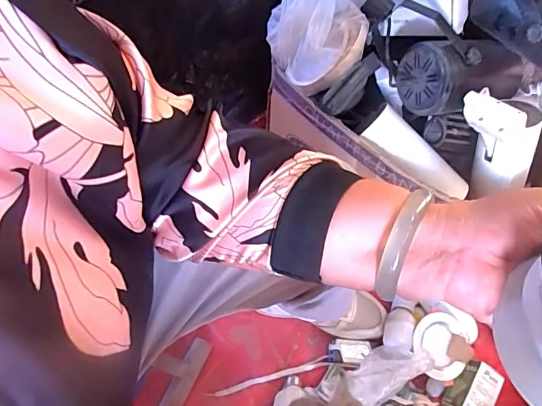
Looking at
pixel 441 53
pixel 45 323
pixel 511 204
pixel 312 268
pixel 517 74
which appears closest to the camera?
pixel 45 323

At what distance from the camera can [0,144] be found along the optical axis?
0.181m

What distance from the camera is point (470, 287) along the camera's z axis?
0.256 meters

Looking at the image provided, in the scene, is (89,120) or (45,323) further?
(45,323)

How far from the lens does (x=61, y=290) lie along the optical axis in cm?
24.2

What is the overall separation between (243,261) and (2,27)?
19.9cm

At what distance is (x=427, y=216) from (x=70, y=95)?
0.206 metres

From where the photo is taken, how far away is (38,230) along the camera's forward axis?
0.225 metres

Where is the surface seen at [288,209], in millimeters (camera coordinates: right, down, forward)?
(12, 4, 291)

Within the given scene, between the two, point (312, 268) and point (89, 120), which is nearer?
point (89, 120)

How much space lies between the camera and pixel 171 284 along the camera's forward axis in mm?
399

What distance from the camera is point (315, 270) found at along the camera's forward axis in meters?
0.301

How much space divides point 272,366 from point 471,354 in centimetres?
32.3

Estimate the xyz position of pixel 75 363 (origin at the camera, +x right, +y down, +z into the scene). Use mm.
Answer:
(-104, 86, 248)

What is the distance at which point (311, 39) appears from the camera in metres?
0.591

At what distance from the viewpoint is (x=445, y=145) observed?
684 mm

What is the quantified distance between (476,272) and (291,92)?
0.478m

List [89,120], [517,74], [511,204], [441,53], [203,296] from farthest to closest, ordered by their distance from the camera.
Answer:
[517,74] → [441,53] → [203,296] → [511,204] → [89,120]

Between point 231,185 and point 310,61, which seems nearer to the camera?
point 231,185

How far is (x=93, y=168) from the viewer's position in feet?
0.717

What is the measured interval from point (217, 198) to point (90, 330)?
0.359ft

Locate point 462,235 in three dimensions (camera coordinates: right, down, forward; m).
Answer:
(0.114, 0.019, 0.261)

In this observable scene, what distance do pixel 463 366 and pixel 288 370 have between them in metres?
0.281
